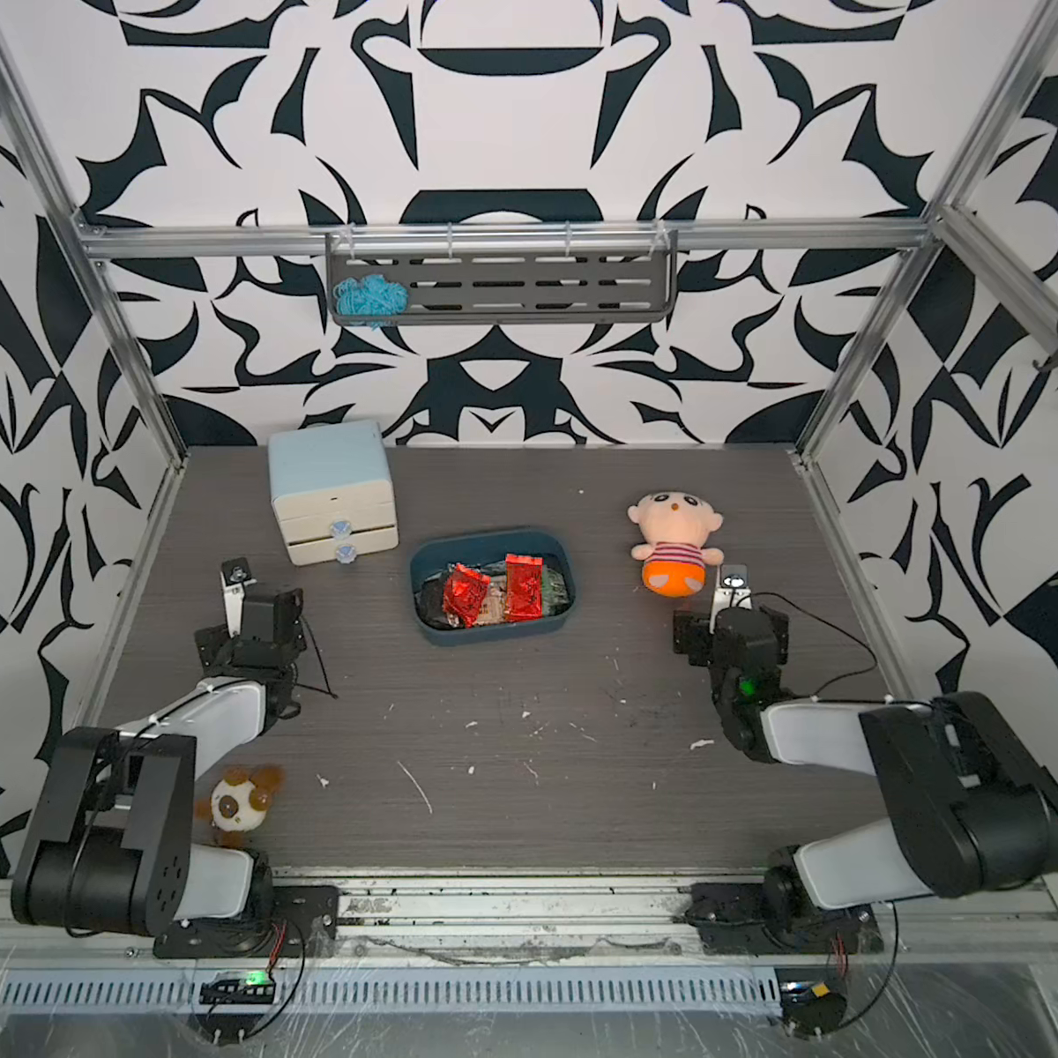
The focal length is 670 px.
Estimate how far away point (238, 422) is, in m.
1.220
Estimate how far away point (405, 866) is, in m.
0.795
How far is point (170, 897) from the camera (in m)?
0.454
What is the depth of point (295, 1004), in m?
0.708
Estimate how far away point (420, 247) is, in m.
0.949
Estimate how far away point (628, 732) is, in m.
0.900
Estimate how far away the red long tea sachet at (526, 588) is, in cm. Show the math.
Endpoints: (526, 555), (526, 621)
True size ≈ 10.1 cm
Apparent size = 621 - 555 = 66 px
Distance from the camera = focal length * true size / apparent size = 670 * 10.1 / 66 = 102.5 cm
